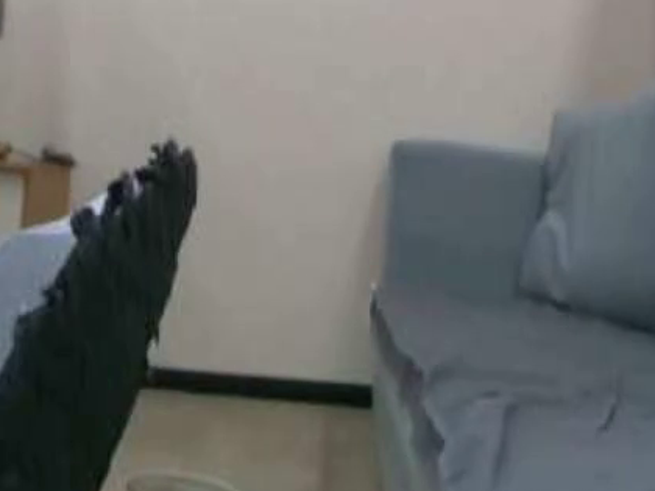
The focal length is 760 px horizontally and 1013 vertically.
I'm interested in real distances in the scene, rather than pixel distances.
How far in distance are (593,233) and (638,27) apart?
2.485ft

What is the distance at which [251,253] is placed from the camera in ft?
7.092

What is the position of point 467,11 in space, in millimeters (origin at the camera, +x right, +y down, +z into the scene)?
(409, -511, 2143)

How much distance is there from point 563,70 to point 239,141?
95.3 centimetres

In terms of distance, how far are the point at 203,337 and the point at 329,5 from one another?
0.775 metres

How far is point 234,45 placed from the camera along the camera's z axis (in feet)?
7.020

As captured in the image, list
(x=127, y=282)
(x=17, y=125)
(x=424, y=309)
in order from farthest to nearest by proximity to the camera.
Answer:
(x=17, y=125) > (x=424, y=309) > (x=127, y=282)

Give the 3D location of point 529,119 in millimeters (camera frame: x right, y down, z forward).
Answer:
(599, -279, 2163)

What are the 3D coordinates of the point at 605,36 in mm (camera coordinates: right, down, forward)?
(836, -470, 2152)

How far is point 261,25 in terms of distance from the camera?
2138mm

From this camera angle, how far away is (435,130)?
2.159 meters

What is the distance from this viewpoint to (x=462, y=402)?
87.1 cm

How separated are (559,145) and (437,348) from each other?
96.9 cm

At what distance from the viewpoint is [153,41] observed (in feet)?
7.008

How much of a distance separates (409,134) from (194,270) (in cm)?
65.8

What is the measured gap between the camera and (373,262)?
2.174 m

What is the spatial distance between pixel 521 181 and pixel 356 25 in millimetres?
575

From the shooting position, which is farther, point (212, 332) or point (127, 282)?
point (212, 332)

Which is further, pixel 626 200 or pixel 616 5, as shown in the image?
pixel 616 5

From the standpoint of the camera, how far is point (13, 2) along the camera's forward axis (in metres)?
2.125

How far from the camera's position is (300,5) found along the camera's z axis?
2.138 metres

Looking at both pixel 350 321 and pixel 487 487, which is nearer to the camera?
pixel 487 487

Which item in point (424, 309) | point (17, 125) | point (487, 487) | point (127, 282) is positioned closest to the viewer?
point (127, 282)
